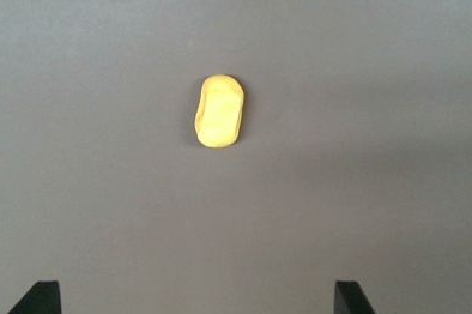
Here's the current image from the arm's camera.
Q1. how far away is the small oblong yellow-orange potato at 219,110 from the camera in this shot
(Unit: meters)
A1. 0.582

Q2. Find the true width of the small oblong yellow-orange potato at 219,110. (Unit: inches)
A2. 2.2

